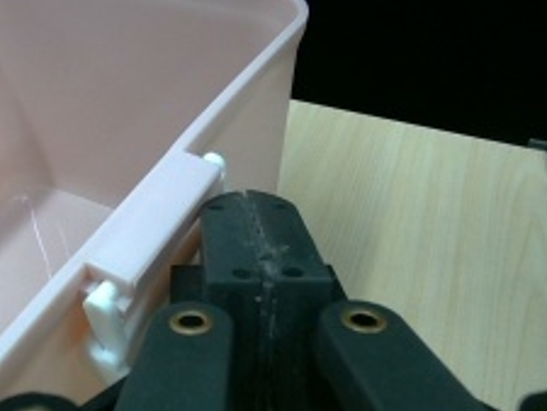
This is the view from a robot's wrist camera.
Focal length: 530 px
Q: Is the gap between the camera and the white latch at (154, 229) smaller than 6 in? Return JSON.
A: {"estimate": true}
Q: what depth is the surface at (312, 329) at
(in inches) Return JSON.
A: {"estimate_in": 3.0}
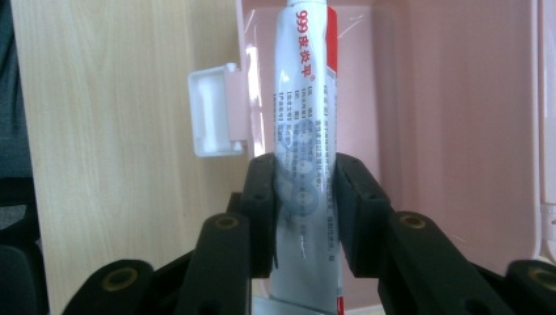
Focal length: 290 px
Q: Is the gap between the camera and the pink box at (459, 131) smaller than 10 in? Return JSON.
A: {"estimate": true}
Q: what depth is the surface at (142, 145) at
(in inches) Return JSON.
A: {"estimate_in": 9.8}
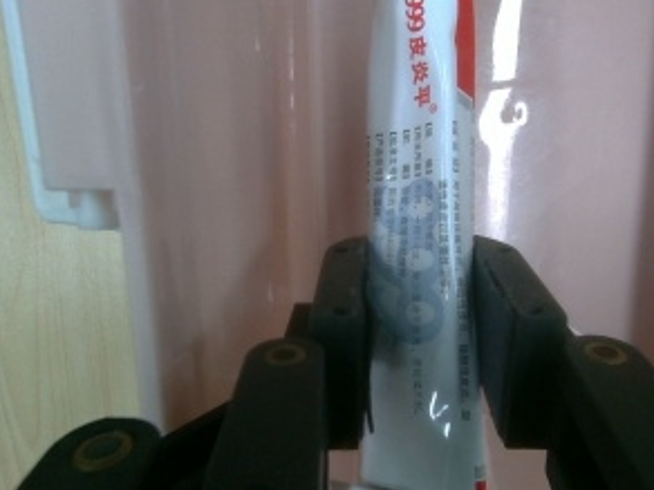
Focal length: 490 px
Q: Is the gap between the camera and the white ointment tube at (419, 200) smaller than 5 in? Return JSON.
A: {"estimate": true}
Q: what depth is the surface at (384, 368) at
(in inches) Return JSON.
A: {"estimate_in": 3.6}
